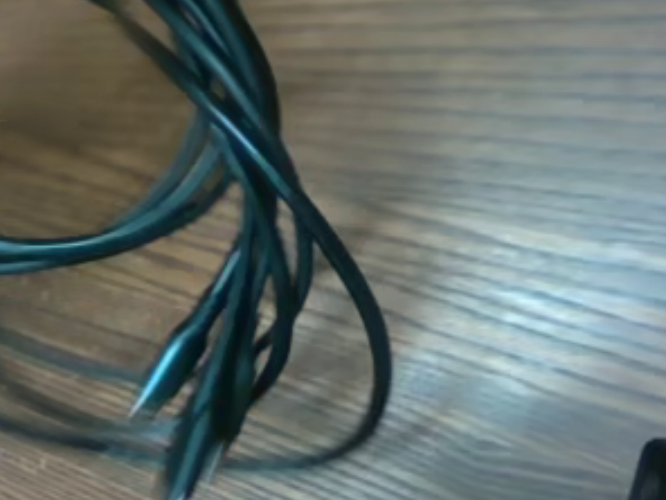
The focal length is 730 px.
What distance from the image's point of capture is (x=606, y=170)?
0.826ft

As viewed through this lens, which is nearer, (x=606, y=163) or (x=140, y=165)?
(x=606, y=163)

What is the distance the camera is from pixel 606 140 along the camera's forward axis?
9.97 inches

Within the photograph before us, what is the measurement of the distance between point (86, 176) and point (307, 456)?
0.153m

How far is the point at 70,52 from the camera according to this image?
32.8cm

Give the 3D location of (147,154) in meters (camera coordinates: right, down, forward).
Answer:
(-0.080, -0.041, 0.307)

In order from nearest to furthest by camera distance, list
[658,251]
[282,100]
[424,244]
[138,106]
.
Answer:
[658,251] < [424,244] < [282,100] < [138,106]

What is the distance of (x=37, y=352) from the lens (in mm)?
307

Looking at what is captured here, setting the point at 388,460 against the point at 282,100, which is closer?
the point at 388,460

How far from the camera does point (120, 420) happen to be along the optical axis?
11.46 inches

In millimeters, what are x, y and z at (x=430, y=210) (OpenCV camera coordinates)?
(35, -15, 267)

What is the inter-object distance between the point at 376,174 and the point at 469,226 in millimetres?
40

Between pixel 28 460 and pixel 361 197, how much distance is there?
176 mm

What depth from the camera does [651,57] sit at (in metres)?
0.253

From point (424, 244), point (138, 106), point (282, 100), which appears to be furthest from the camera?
point (138, 106)

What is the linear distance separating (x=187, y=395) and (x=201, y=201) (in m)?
0.077

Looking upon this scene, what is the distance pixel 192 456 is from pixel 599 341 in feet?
0.499

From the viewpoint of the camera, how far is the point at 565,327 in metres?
0.248

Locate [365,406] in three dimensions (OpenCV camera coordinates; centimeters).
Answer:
(1.1, 5.5, 26.3)

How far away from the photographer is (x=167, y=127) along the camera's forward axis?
0.306 meters

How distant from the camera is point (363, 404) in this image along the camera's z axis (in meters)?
0.264

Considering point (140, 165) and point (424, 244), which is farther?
point (140, 165)

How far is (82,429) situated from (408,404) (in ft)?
0.441
